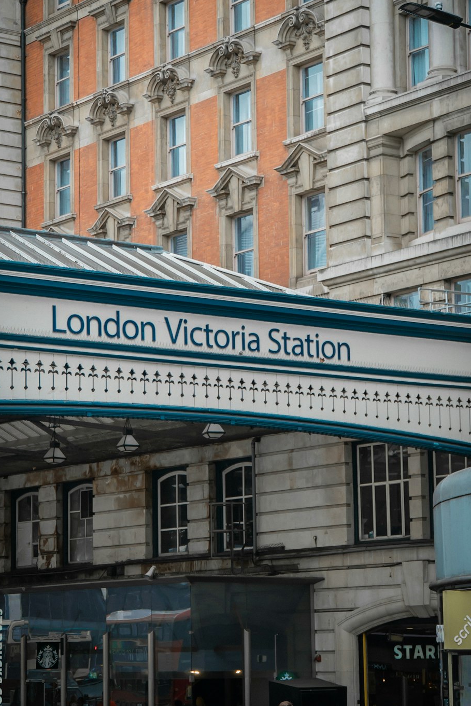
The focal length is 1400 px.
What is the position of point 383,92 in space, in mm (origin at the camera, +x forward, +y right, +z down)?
(33473, 3544, -6232)

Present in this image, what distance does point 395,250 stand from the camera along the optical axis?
3269cm

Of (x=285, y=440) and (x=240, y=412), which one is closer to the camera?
(x=240, y=412)

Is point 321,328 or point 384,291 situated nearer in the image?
point 321,328

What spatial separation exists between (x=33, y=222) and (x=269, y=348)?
75.0ft

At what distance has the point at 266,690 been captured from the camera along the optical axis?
99.5ft

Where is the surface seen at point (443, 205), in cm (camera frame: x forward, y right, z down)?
(3169, 471, -334)

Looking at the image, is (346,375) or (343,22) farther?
(343,22)

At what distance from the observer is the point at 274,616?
3111 cm

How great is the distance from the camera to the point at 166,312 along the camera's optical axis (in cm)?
2346

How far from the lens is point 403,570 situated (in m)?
30.4

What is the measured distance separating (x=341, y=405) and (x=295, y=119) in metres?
13.1

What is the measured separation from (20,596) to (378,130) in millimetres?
13746

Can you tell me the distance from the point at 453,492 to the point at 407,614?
46.0ft

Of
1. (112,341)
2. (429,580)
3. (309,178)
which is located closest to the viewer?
(112,341)

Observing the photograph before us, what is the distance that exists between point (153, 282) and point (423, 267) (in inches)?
402

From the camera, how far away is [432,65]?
32193mm

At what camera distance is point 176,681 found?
95.4ft

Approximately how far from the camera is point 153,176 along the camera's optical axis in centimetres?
4036

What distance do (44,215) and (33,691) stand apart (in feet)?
59.5

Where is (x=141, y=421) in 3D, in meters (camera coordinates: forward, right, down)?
(31.42, -2.12, 1.53)

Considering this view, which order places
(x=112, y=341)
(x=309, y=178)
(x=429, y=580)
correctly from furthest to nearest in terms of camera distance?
1. (x=309, y=178)
2. (x=429, y=580)
3. (x=112, y=341)

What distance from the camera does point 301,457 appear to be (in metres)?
33.3
